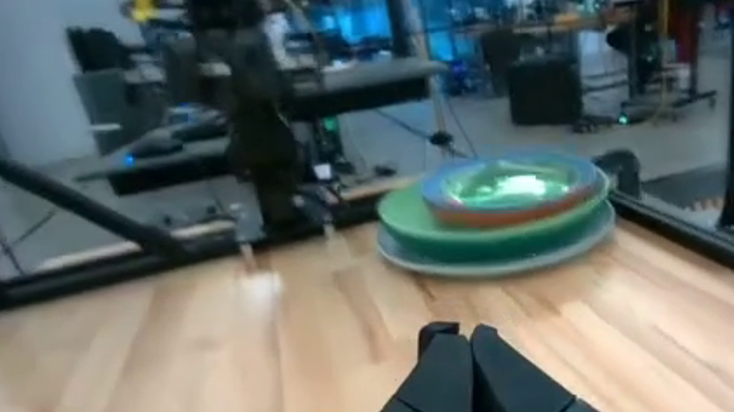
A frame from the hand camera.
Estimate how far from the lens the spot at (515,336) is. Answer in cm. From where the picture was taken, the spot at (515,336) is about 42.5 cm away.
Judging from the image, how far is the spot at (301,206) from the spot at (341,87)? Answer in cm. From the spot at (301,206) to the spot at (341,87) it is 52.6 cm.
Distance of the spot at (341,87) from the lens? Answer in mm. Relative to the camera, the spot at (341,87) sits at a depth of 1212 mm.
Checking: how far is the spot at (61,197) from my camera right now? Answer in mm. The distance from the camera to the spot at (61,197) is 686 mm.
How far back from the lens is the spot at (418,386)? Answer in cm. Seen from the camera, the spot at (418,386) lies at a depth of 7.7 cm.
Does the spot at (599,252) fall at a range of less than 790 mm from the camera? Yes
